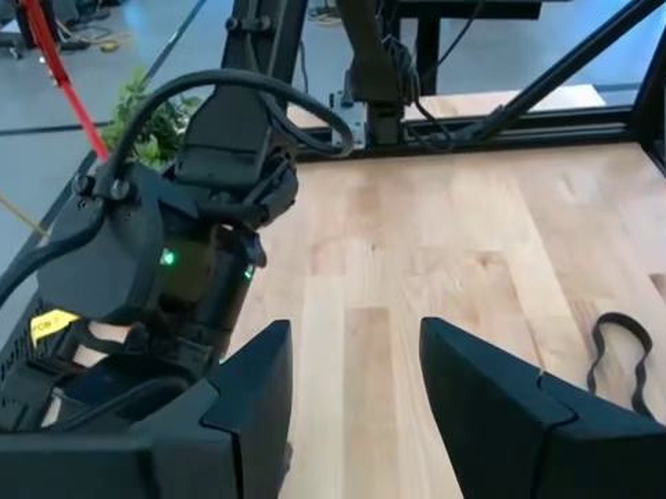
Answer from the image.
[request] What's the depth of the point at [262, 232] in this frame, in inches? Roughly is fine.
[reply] approximately 23 inches
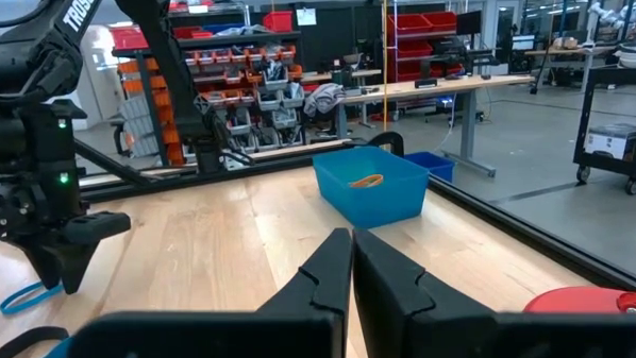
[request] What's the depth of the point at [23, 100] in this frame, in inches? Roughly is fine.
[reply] approximately 13 inches
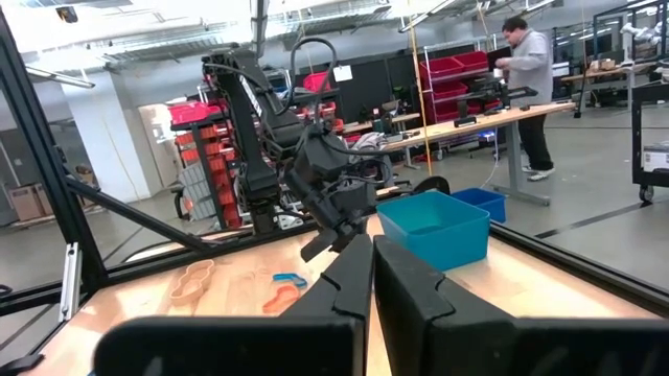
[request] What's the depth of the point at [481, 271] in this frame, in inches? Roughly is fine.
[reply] approximately 18 inches
